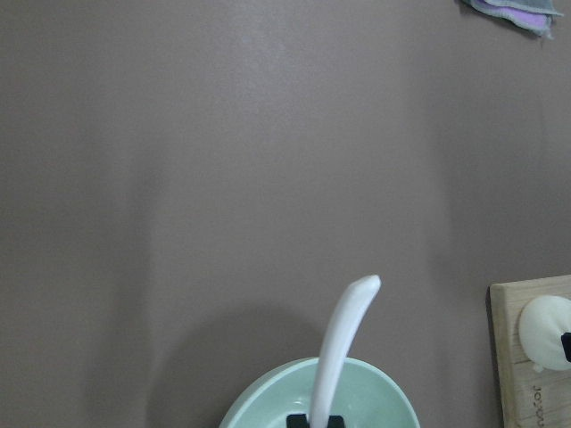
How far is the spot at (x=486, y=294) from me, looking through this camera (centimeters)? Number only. 36.1
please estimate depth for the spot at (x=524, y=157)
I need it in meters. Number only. 0.399
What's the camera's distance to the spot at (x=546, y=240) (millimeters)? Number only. 397
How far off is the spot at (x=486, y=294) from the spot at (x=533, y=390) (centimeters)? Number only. 8.5
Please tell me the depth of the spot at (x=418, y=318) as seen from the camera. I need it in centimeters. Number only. 33.1
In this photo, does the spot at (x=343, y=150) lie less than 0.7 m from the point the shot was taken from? Yes
